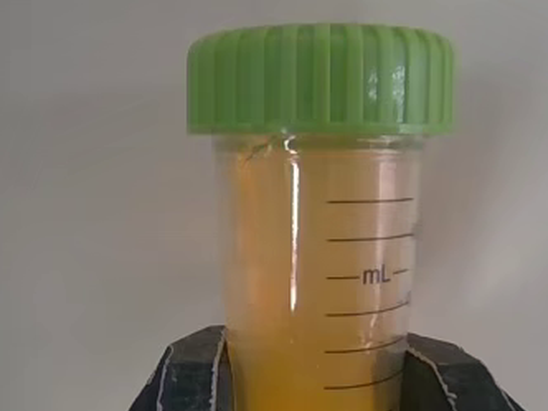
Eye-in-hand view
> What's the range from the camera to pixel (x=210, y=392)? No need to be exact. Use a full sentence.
From where the picture was taken, pixel (x=210, y=392) is about 7 centimeters away.
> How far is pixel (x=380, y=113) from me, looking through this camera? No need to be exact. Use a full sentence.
The camera sees pixel (x=380, y=113) at a depth of 8 centimeters.
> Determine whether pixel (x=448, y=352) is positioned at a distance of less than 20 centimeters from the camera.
yep
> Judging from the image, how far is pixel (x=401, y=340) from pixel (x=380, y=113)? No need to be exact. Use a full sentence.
The segment joining pixel (x=401, y=340) and pixel (x=380, y=113) has a length of 3 centimeters.
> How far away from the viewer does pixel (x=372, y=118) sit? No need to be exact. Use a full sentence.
Pixel (x=372, y=118) is at a depth of 8 centimeters.
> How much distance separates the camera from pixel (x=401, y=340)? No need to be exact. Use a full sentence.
Seen from the camera, pixel (x=401, y=340) lies at a depth of 9 centimeters.
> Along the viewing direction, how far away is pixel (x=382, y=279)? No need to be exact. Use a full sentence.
From where the picture was taken, pixel (x=382, y=279) is about 8 centimeters away.
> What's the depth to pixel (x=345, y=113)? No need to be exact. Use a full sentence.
The camera is separated from pixel (x=345, y=113) by 8 centimeters.
